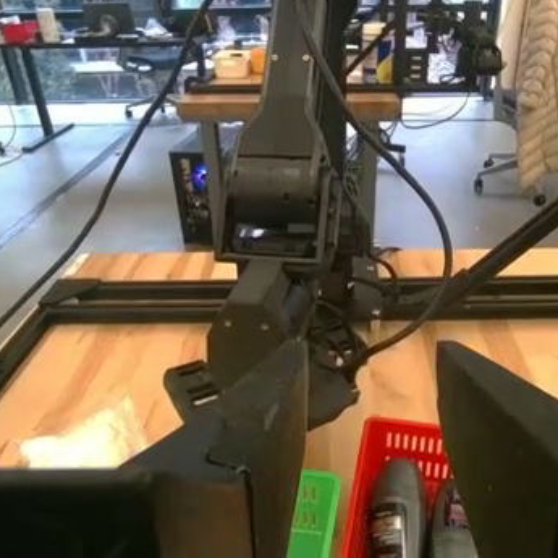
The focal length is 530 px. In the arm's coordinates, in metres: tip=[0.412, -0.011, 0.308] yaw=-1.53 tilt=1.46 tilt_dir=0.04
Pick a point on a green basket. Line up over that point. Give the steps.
Green basket: at (319, 484)
Spot straight below the gripper: below the image
Gap right in the image ≈ -0.028 m
Gap up in the image ≈ 0.193 m
Image right, in the arm's axes = (cos(yaw), sin(yaw)) = (cos(-1.53), sin(-1.53)) = (0.041, -0.999)
Image up, in the arm's axes = (-sin(yaw), cos(yaw)) = (0.999, 0.041)
Move = gap right * image right + gap up * image up = -0.028 * (0.041, -0.999) + 0.193 * (0.999, 0.041) = (0.192, 0.036) m
New position = tip + move = (0.412, -0.011) + (0.192, 0.036) = (0.604, 0.025) m
Length of the move = sqrt(0.192^2 + 0.036^2) = 0.195 m
Lined up before the move (within 0.02 m)? 0.195 >= 0.02, so no
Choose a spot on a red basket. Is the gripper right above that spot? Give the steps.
Red basket: at (405, 439)
Spot straight below the gripper: below the image
Gap right in the image ≈ 0.043 m
Gap up in the image ≈ 0.245 m
Image right, in the arm's axes = (cos(yaw), sin(yaw)) = (cos(-1.53), sin(-1.53)) = (0.041, -0.999)
Image up, in the arm's axes = (-sin(yaw), cos(yaw)) = (0.999, 0.041)
Move = gap right * image right + gap up * image up = 0.043 * (0.041, -0.999) + 0.245 * (0.999, 0.041) = (0.247, -0.033) m
New position = tip + move = (0.412, -0.011) + (0.247, -0.033) = (0.659, -0.044) m
Length of the move = sqrt(0.247^2 + (-0.033)^2) = 0.249 m
Lined up (within 0.02 m)? 0.249 >= 0.02, so no
